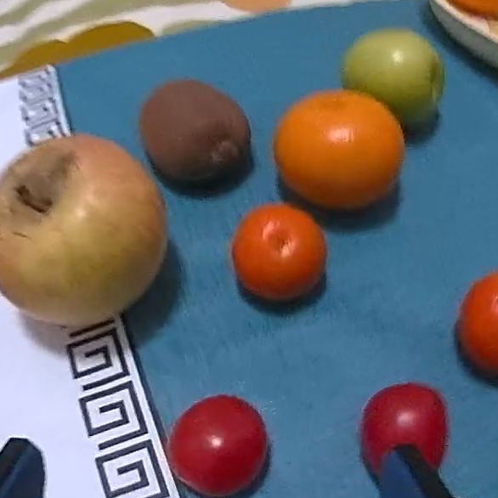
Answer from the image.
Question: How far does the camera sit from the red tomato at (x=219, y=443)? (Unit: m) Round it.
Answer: Approximately 0.16 m.

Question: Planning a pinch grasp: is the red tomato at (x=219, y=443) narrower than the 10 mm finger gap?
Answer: Nope.

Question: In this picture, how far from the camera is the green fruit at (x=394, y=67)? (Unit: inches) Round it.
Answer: It's 9 in away.

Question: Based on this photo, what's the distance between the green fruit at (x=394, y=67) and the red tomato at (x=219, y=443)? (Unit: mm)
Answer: Looks like 193 mm.

